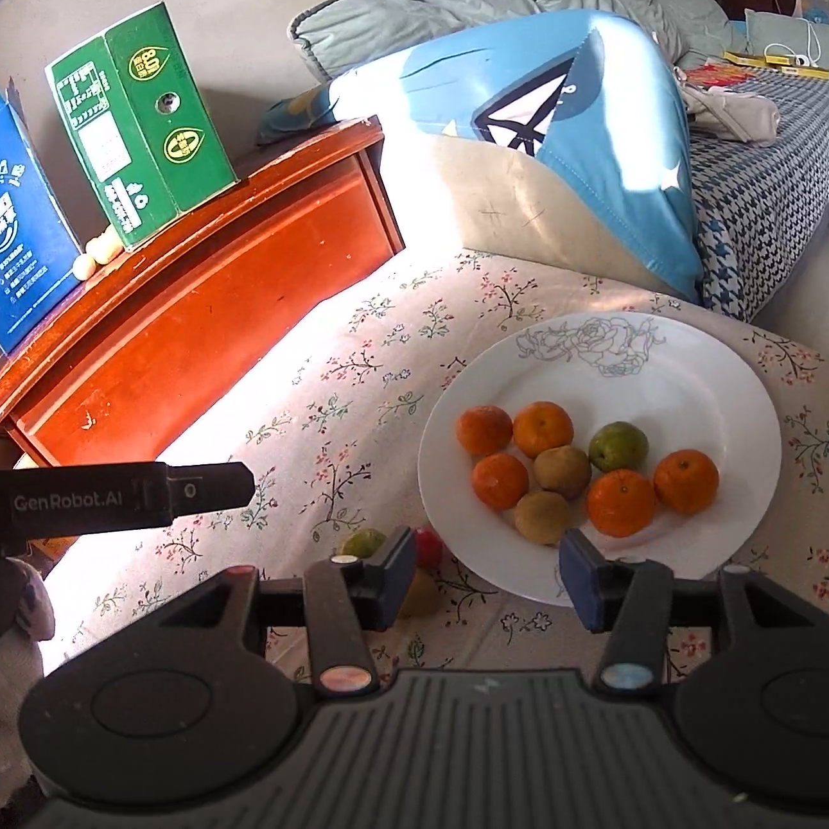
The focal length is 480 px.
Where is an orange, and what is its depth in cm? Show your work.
Position in the image: (621, 503)
Endpoints: (590, 518), (652, 487)
Apparent span = √((652 − 590)² + (518 − 487)²) = 69 px
Real span ≈ 3.2 cm
Distance from the camera = focal length × real span / apparent span = 480 × 3.2 / 69 = 22.3 cm
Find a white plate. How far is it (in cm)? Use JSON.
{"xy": [654, 372], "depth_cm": 28.5}
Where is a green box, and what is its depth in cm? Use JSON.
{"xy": [155, 175], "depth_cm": 28.0}
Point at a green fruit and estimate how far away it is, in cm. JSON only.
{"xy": [618, 444], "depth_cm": 22.8}
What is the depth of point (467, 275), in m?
0.423
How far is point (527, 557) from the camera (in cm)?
22.2
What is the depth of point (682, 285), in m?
0.341
